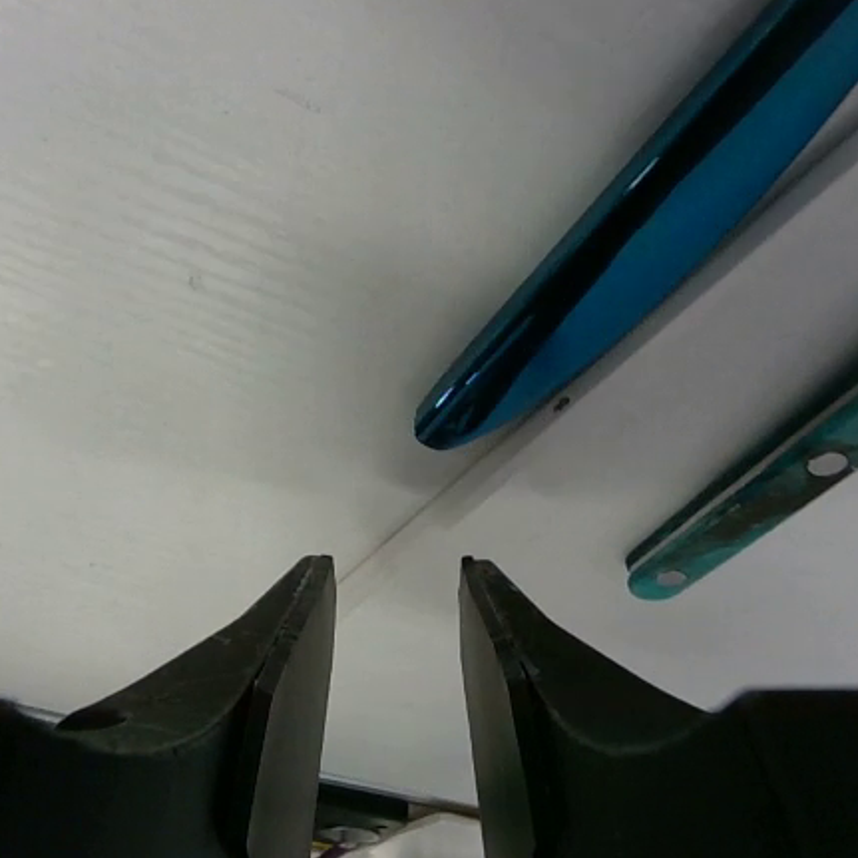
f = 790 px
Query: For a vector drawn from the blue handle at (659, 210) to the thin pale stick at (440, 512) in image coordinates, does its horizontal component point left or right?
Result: left
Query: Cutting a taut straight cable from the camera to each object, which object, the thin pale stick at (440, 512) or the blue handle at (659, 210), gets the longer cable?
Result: the thin pale stick
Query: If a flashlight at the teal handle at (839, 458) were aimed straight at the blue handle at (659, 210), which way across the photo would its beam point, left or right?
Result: left
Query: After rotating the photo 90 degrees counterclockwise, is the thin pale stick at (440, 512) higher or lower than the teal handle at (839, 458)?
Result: lower
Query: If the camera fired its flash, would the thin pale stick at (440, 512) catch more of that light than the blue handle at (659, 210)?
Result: no
